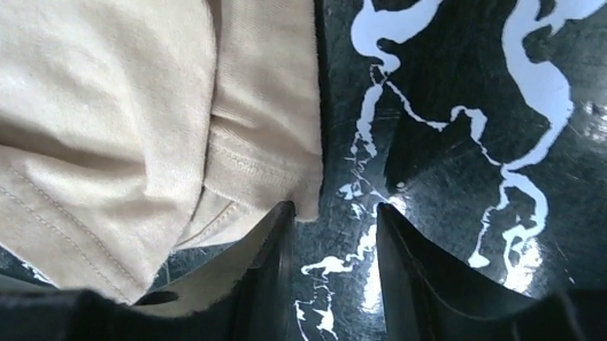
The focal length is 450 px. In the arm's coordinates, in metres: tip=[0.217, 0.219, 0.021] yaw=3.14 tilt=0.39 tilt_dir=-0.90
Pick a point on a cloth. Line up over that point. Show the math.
Cloth: pixel (143, 121)
Going straight down, the gripper lands at: (341, 191)
Offset right in the picture ≈ -0.062 m
Offset up in the picture ≈ 0.030 m
Picture right, in the arm's axes = (cos(yaw), sin(yaw)) = (cos(3.14), sin(3.14)) = (-1.000, 0.002)
Picture up, in the arm's axes = (-sin(yaw), cos(yaw)) = (-0.002, -1.000)
Move = offset right × picture right + offset up × picture up = -0.062 × (-1.000, 0.002) + 0.030 × (-0.002, -1.000) = (0.062, -0.030) m
Target = tip + move = (0.217, 0.219) + (0.062, -0.030) = (0.279, 0.189) m
Distance to move = √(0.062² + (-0.030)²) = 0.069 m
Lined up before the move (within 0.02 m)? 0.069 ≥ 0.02, so no
